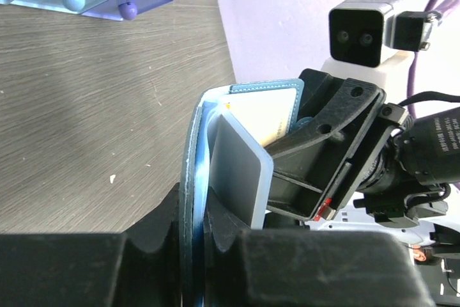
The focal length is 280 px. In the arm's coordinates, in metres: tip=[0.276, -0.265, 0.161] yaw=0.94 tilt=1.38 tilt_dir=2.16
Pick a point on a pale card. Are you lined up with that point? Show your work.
Pale card: pixel (236, 173)
Spot straight below the gripper: (30, 204)
Offset right in the image ≈ -0.020 m (as if seen from straight overhead; perspective puts the point's pixel right of the landing spot)
Offset up in the image ≈ 0.000 m
Image right, in the arm's axes = (cos(yaw), sin(yaw)) = (cos(0.94), sin(0.94)) = (0.590, 0.808)
Image up, in the arm's axes = (-sin(yaw), cos(yaw)) = (-0.808, 0.590)
Move = offset right · image right + offset up · image up = -0.020 · (0.590, 0.808) + 0.000 · (-0.808, 0.590) = (-0.012, -0.016) m
Goal = tip + move = (0.276, -0.265) + (-0.012, -0.016) = (0.264, -0.281) m
Distance to move = √((-0.012)² + (-0.016)²) = 0.02000 m
Lined up (within 0.02 m)? 0.02000 ≥ 0.02, so no
